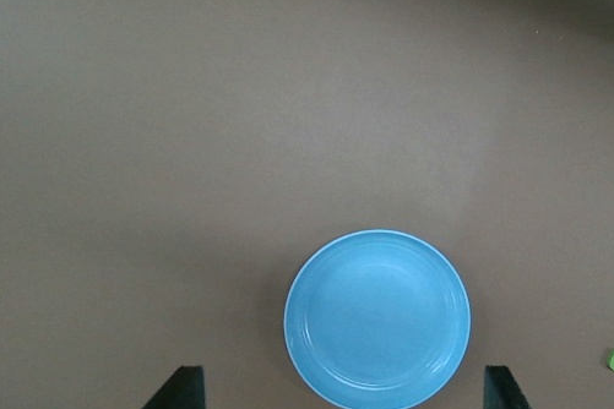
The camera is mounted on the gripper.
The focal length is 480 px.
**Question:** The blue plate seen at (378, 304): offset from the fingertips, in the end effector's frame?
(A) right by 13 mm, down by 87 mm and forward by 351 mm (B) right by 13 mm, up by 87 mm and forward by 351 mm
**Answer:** (A)

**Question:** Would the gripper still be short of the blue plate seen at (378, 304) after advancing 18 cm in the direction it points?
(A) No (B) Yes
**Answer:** (B)

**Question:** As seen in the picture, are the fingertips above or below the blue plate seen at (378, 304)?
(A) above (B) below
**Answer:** (B)

